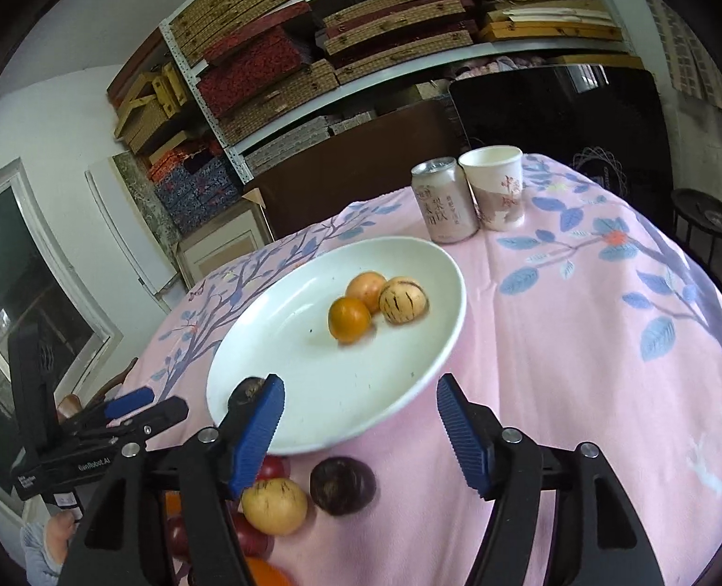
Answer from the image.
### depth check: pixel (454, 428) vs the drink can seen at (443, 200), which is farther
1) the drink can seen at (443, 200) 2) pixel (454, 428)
1

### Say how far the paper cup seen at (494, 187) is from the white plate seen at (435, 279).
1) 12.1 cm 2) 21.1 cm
1

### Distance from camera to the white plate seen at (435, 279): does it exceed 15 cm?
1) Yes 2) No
1

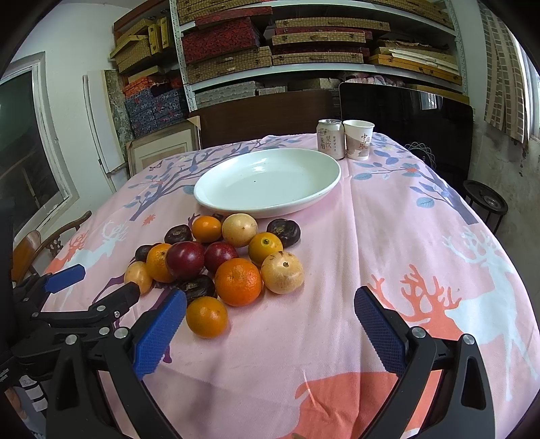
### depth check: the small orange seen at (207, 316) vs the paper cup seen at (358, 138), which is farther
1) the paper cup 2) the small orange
1

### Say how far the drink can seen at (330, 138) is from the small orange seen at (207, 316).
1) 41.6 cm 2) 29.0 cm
1

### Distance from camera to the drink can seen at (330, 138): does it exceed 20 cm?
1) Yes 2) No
1

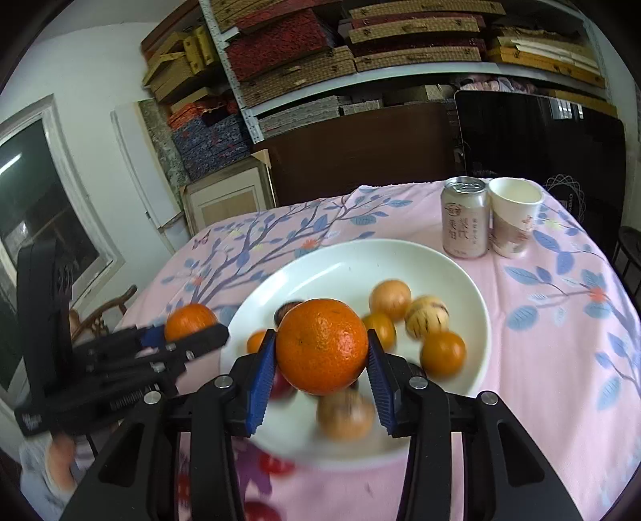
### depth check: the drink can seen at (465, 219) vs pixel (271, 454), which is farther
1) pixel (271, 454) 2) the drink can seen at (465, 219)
2

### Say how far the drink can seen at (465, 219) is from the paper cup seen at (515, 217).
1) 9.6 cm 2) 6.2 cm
2

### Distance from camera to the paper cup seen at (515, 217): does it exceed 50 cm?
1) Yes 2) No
2

